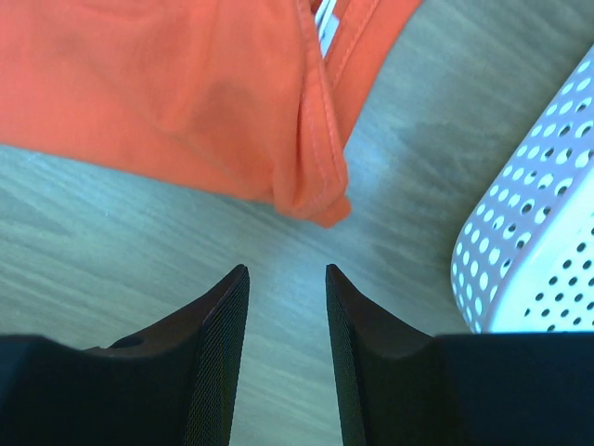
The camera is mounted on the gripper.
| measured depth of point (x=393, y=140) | 19.2 cm |
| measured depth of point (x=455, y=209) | 20.5 cm |
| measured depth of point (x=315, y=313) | 21.7 cm |
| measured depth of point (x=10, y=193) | 18.7 cm |
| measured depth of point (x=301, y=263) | 20.8 cm |
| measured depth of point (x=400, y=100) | 18.6 cm |
